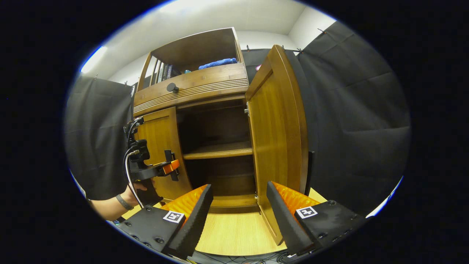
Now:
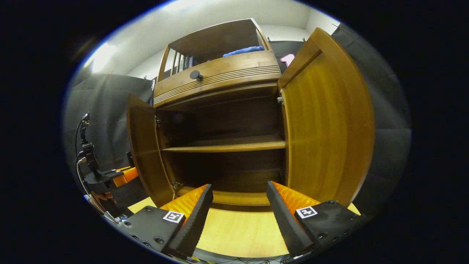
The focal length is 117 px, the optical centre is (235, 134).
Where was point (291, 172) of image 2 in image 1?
[258, 176]
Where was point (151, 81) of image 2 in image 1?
[131, 87]
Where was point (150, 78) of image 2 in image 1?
[130, 84]
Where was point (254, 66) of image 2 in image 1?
[225, 79]
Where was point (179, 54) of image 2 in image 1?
[160, 62]
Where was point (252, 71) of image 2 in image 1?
[223, 84]
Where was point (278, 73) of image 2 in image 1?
[246, 86]
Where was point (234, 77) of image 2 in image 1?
[207, 90]
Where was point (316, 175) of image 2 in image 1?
[273, 178]
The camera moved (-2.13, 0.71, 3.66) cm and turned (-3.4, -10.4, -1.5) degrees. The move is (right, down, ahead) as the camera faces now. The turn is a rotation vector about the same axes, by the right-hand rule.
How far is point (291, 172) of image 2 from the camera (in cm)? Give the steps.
Match in image 1: (258, 176)
Lens distortion: too large to triangulate
Estimated depth: about 24.6 cm
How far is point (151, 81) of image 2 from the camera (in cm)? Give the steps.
Match in image 1: (131, 87)
Lens distortion: too large to triangulate
Estimated depth: about 96.4 cm
